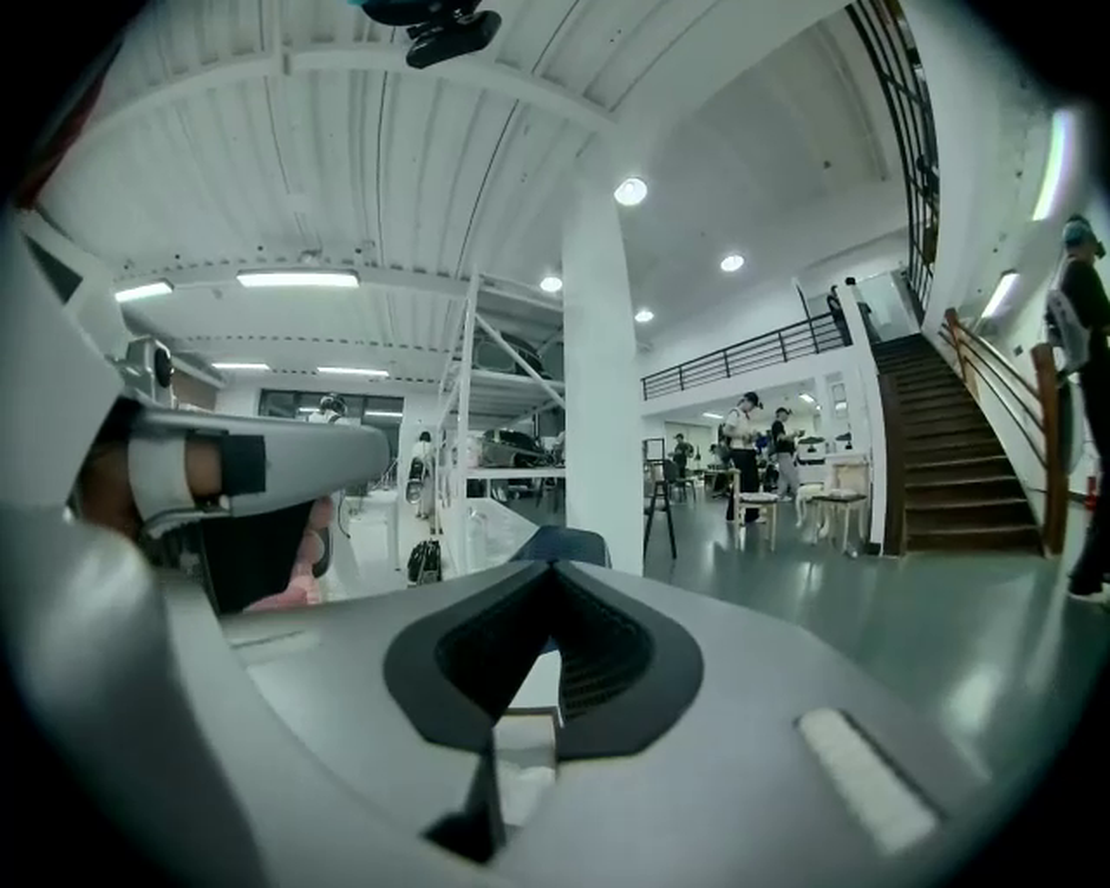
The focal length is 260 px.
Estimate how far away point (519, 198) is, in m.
1.575
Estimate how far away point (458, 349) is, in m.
1.792
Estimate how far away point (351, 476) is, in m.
0.100
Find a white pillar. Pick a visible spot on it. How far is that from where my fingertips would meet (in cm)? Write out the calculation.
Where the fingertips would meet: pixel (538, 557), depth ≈ 10.7 cm
White pillar: pixel (599, 340), depth ≈ 110.2 cm
Ahead = object depth − fingertip depth = 110.2 − 10.7 = 99.5 cm
Right of the fingertips ≈ 20.0 cm
Down from the fingertips ≈ -46.0 cm
Straight-line distance = √(ahead² + right² + down²) = √(99.5² + 20.0² + (-46.0)²) = 111.4 cm
